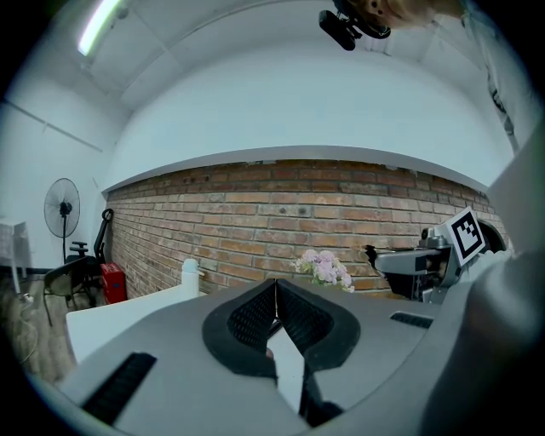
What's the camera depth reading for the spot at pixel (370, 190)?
48.9 cm
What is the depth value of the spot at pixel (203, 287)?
58.3 cm
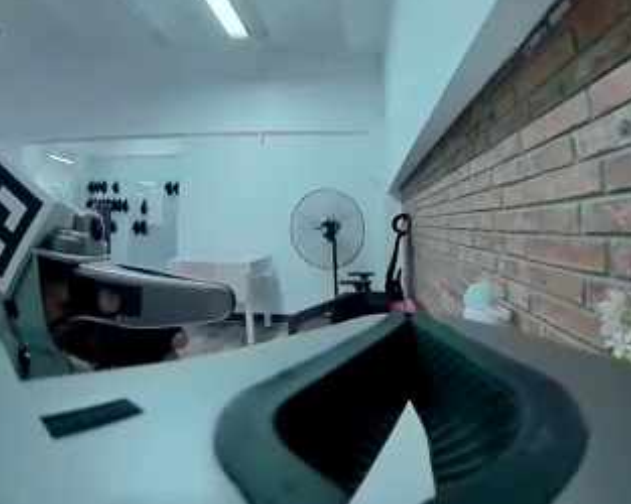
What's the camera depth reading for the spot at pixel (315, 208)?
322.6 cm
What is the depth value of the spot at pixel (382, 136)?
304.9 cm
